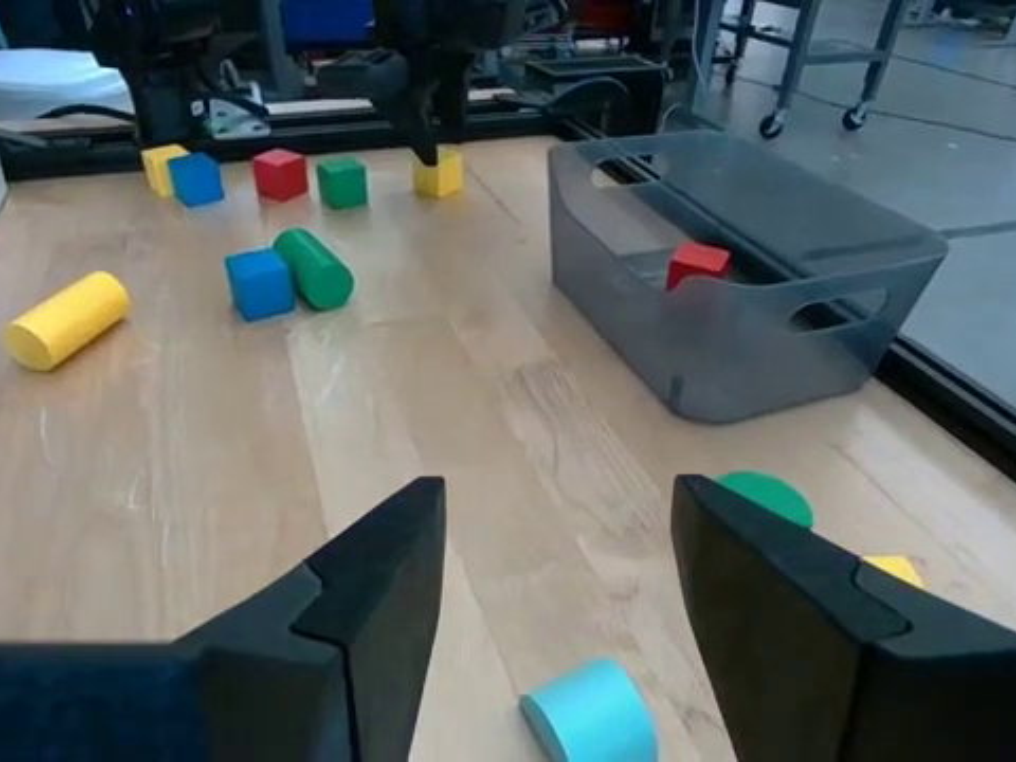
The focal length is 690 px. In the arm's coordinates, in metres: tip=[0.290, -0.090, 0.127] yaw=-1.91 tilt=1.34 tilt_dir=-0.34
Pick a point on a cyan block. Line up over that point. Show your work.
Cyan block: at (587, 712)
Spot straight below the gripper: below the image
Error right in the image ≈ 0.017 m
Error up in the image ≈ 0.034 m
Image right, in the arm's axes = (cos(yaw), sin(yaw)) = (cos(-1.91), sin(-1.91)) = (-0.333, -0.943)
Image up, in the arm's axes = (-sin(yaw), cos(yaw)) = (0.943, -0.333)
Move = error right × image right + error up × image up = 0.017 × (-0.333, -0.943) + 0.034 × (0.943, -0.333) = (0.026, -0.027) m
Goal = tip + move = (0.290, -0.090) + (0.026, -0.027) = (0.316, -0.117) m
Length of the move = √(0.026² + (-0.027)²) = 0.037 m
Already lined up (within 0.02 m)? 0.037 ≥ 0.02, so no
